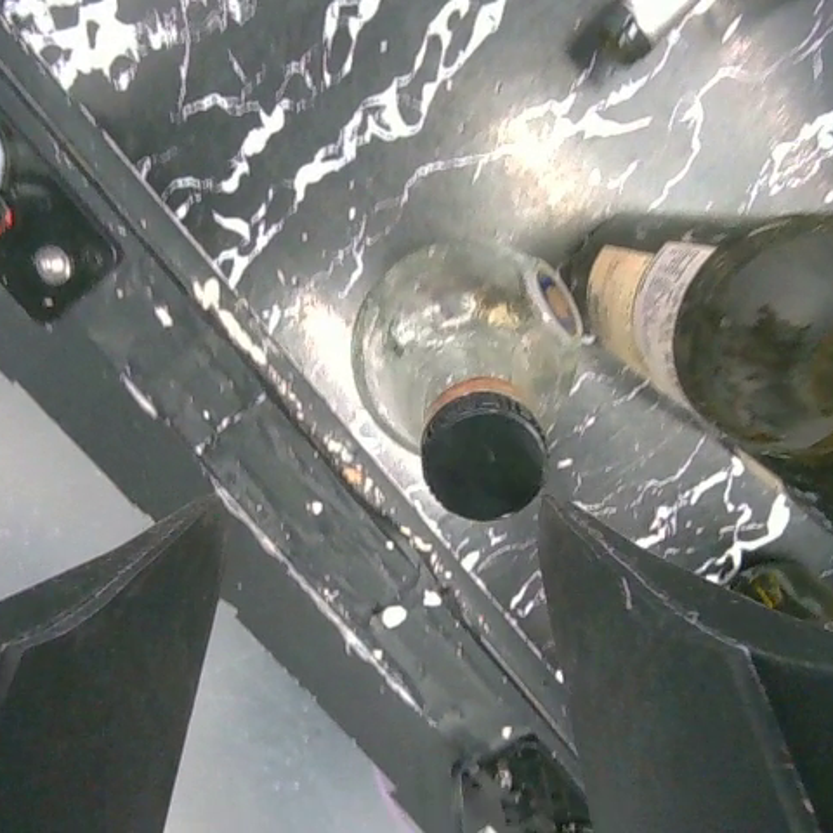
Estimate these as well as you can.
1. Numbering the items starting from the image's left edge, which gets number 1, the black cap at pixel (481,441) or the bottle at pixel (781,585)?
The black cap
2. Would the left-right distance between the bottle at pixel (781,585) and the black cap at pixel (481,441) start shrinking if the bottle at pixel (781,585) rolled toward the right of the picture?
No
